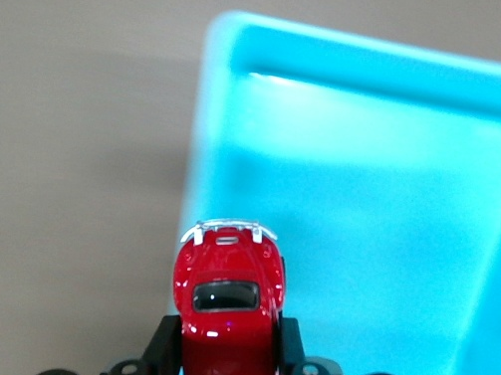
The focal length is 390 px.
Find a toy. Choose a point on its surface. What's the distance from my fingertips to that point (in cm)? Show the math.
Where the fingertips would meet: pixel (232, 340), depth: about 16.4 cm
Toy: pixel (229, 264), depth: about 14.7 cm
Ahead = object depth - fingertip depth = 14.7 - 16.4 = -1.7 cm
Right of the fingertips: about 0.0 cm
Down from the fingertips: about -3.6 cm
Straight-line distance = sqrt(ahead^2 + right^2 + down^2) = sqrt((-1.7)^2 + 0.0^2 + (-3.6)^2) = 4.0 cm
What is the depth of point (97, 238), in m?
0.306
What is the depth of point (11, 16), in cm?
27.0
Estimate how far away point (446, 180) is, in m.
0.296
